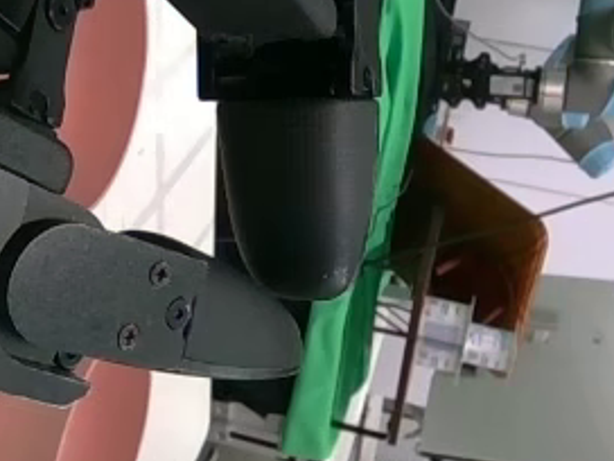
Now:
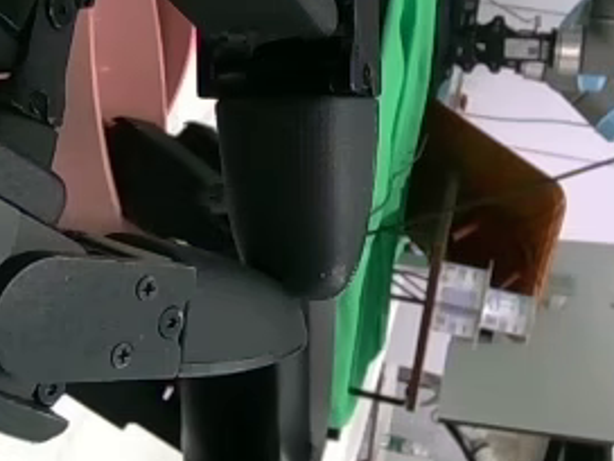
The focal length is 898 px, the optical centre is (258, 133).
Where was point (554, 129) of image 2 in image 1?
[538, 165]
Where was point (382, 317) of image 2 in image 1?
[365, 350]
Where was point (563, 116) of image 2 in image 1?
[547, 152]
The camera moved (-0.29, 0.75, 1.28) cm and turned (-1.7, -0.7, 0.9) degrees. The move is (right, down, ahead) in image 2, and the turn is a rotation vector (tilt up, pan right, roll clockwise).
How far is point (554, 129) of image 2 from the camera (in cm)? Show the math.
Same point in image 1: (538, 165)
Lens distortion: small
Corrected for the turn = (538, 165) rotated by (1.7, 0.7, -0.9) degrees = (550, 134)
Shift in y = 134 - 129 = 5 px, too small to triangulate
Estimated depth: about 201.4 cm
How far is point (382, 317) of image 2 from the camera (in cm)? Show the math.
Same point in image 1: (365, 350)
Lens distortion: small
Corrected for the turn = (365, 350) rotated by (1.7, 0.7, -0.9) degrees = (379, 321)
Shift in y = 321 - 317 = 4 px, too small to triangulate
Estimated depth: about 125.7 cm
